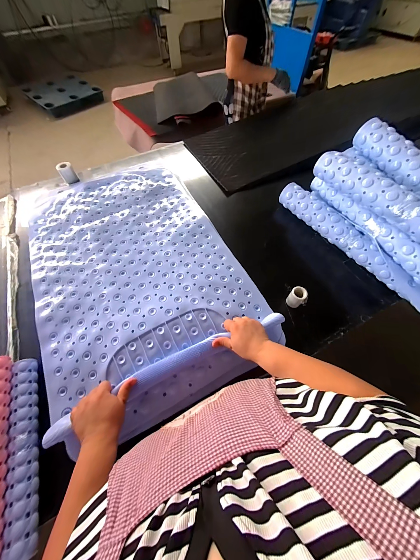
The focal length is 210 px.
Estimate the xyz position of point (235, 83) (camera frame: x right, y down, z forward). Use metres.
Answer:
(0.157, -1.229, 1.287)

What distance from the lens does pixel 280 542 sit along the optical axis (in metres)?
0.152

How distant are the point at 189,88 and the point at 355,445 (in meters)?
2.706

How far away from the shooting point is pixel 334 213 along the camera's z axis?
73.3 centimetres

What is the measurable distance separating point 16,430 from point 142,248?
538 mm

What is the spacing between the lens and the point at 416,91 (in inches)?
46.22

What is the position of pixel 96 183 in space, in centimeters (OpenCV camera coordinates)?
(-46.1, -39.1, 83.5)

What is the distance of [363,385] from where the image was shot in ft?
1.150

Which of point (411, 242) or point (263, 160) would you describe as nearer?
point (411, 242)

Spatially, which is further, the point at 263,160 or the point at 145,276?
the point at 263,160

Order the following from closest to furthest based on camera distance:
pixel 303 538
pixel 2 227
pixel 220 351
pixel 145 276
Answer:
pixel 303 538 → pixel 220 351 → pixel 145 276 → pixel 2 227

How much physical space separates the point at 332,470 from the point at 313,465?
16 mm

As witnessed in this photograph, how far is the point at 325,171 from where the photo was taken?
2.289 feet

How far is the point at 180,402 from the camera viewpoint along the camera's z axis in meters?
0.506

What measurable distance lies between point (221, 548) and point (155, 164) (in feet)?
3.947

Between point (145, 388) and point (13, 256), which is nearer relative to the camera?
point (145, 388)

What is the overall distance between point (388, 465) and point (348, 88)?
198.0 cm

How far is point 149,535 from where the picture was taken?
0.187 metres

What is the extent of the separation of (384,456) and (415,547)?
50mm

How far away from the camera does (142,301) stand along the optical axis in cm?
58.6

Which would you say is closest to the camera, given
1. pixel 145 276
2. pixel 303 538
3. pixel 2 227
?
pixel 303 538

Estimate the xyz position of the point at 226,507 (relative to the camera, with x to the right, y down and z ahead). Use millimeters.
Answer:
(15, 197, 179)

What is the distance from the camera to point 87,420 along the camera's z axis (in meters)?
0.408
